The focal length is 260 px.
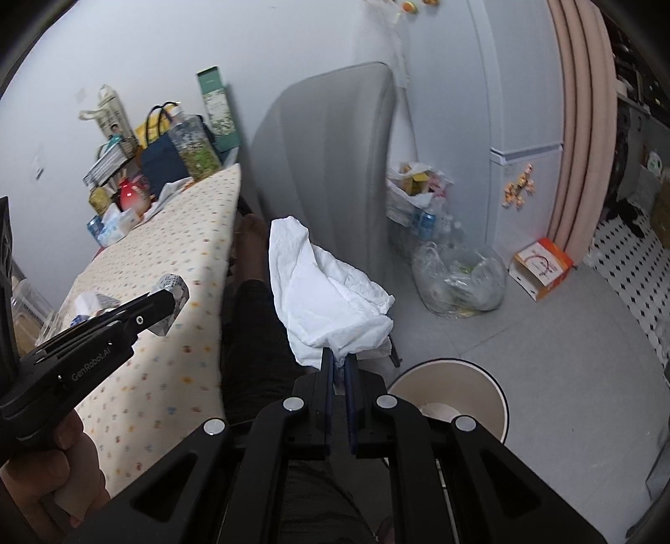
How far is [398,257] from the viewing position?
3.968 feet

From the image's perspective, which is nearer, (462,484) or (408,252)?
(462,484)

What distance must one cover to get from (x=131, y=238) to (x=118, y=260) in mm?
96

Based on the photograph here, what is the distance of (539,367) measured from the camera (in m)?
0.68

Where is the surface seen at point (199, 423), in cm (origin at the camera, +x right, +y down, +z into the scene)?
(-10.9, 11.1, 16.7)

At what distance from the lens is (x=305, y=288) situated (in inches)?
5.69

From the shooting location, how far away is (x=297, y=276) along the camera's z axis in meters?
0.15

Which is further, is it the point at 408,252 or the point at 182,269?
the point at 408,252

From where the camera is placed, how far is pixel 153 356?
0.20m

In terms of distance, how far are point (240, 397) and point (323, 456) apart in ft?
0.96

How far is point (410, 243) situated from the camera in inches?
41.45

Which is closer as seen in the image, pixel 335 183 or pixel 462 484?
pixel 462 484

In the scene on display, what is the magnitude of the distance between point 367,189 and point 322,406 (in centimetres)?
30.1

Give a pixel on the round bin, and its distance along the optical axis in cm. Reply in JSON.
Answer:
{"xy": [452, 398], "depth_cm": 52.7}

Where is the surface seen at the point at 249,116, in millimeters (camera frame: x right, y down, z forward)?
(-337, -675, 815)

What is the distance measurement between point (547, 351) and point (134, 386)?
1.12 meters

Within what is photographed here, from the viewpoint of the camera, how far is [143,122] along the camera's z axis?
66.6 centimetres

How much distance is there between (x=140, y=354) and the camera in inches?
7.97
